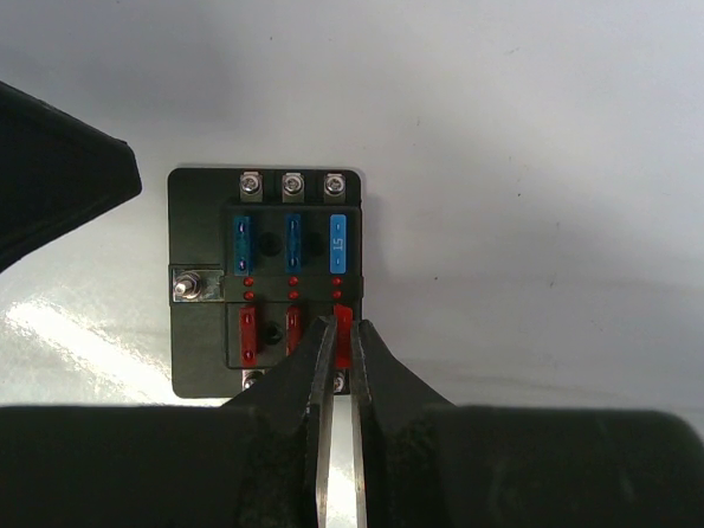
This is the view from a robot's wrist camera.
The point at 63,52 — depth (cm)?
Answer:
16.8
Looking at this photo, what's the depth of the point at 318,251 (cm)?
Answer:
15.9
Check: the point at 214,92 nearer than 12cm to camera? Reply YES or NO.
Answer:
NO
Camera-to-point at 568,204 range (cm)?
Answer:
18.8
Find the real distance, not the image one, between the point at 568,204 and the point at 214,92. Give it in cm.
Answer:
14.5
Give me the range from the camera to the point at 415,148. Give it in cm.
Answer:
18.1
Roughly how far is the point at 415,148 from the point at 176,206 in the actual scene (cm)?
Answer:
9.3
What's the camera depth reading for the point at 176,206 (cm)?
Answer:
17.1
